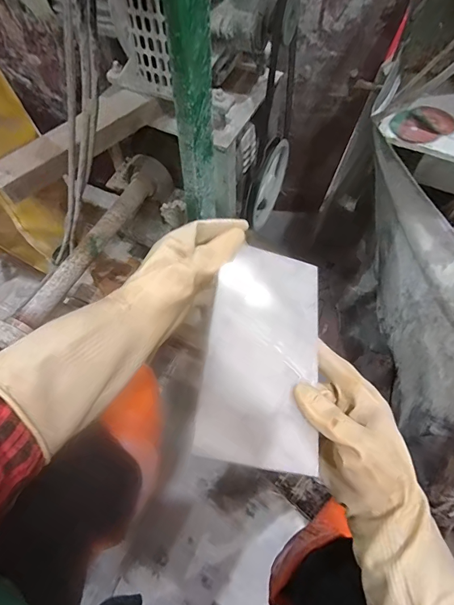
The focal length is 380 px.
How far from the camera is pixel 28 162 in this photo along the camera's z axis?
2.045ft

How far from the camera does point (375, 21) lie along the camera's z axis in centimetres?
83.4

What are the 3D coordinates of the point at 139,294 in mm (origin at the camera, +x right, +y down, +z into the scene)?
(-74, -7, 322)

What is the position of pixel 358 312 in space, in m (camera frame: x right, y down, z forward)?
(0.435, 0.033, 1.258)

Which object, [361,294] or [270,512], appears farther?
[361,294]

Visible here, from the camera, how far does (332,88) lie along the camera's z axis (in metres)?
1.010

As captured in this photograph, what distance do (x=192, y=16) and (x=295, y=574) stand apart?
2.168 ft

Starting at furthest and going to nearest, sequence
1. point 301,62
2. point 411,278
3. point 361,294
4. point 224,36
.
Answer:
1. point 361,294
2. point 301,62
3. point 411,278
4. point 224,36

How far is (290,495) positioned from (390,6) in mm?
1039

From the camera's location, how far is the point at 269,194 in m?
0.912

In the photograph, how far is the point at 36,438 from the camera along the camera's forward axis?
0.830ft

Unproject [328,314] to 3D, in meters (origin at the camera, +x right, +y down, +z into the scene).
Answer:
(0.366, 0.042, 1.362)

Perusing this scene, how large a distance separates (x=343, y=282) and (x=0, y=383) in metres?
1.240

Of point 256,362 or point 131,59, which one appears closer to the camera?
point 256,362

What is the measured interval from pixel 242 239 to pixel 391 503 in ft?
0.809

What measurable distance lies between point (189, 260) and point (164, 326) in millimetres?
63

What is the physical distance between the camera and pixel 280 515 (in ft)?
3.375

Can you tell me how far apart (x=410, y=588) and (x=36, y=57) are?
1.226m

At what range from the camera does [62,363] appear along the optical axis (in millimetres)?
271

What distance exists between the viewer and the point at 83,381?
28.0 centimetres

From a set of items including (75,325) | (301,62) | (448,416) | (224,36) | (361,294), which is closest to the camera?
(75,325)

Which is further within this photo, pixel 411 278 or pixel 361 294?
pixel 361 294

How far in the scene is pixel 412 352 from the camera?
885 mm
